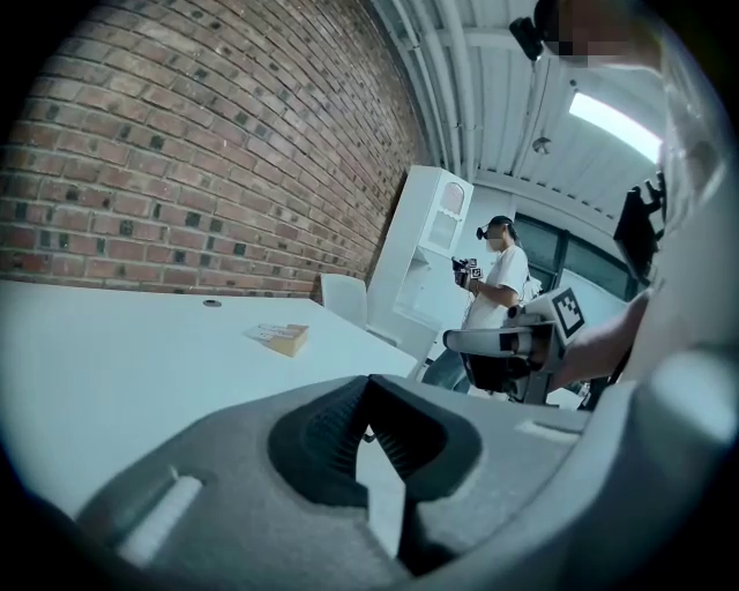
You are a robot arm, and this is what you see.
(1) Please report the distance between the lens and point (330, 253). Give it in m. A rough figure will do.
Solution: About 0.94m.
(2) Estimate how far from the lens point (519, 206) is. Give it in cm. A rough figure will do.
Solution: 180cm from the camera.
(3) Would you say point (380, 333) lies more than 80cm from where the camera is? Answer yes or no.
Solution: Yes.
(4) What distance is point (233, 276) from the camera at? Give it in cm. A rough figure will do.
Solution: Approximately 54cm.
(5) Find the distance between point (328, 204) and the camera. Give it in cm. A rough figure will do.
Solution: Roughly 79cm from the viewpoint.
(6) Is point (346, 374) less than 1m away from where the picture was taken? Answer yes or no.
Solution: Yes.
